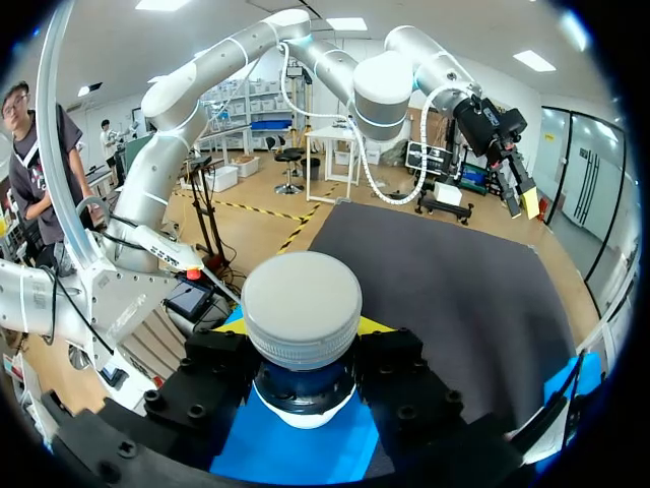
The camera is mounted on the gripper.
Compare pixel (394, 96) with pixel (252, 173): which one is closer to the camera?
Pixel (394, 96)
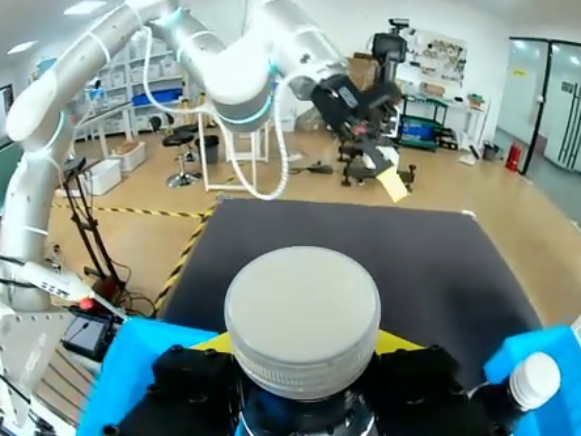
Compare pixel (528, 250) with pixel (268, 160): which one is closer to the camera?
Pixel (528, 250)
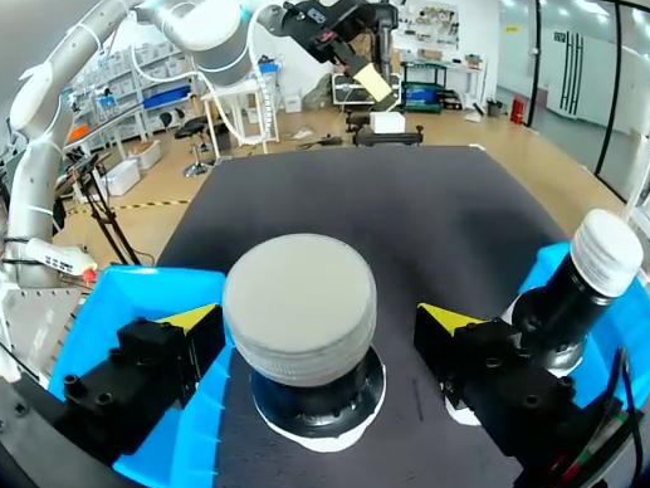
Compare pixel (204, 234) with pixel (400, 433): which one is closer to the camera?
Pixel (400, 433)
